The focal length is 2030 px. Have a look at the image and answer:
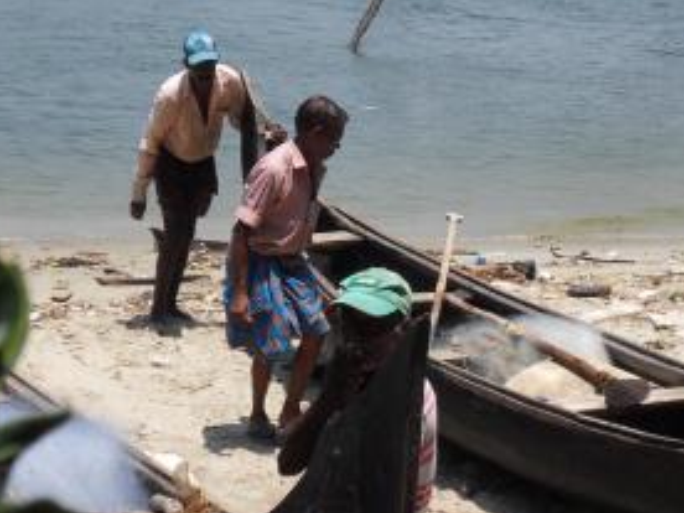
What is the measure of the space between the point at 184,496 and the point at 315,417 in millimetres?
946

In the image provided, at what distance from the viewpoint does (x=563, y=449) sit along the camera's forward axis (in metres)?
7.43

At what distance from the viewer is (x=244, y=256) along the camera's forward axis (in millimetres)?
8071

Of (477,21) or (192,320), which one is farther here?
(477,21)

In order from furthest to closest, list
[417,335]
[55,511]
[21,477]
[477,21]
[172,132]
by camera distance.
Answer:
[477,21]
[172,132]
[21,477]
[417,335]
[55,511]

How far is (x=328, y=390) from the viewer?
481 cm

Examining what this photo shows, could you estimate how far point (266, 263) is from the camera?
8.10 meters

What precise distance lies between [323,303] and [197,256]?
13.2ft

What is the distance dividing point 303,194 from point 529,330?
136cm

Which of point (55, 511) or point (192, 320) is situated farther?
point (192, 320)

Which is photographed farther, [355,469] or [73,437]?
[73,437]

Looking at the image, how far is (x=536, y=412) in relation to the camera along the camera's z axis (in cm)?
754

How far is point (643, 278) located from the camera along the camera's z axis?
40.8ft

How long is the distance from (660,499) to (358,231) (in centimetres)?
341

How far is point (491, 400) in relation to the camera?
7813 millimetres

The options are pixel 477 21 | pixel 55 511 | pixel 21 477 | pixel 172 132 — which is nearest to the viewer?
pixel 55 511

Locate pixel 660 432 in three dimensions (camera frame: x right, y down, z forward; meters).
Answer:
(1.24, 0.69, 7.85)

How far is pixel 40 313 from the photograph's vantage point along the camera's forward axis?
10.8 metres

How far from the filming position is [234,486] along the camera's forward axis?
8.01m

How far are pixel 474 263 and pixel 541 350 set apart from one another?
3.57 m

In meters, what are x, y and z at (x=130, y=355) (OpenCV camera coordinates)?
(-1.01, 0.47, 9.84)

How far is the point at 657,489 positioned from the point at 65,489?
2163 mm

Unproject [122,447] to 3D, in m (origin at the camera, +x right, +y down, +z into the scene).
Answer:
(-0.65, 0.57, 6.12)
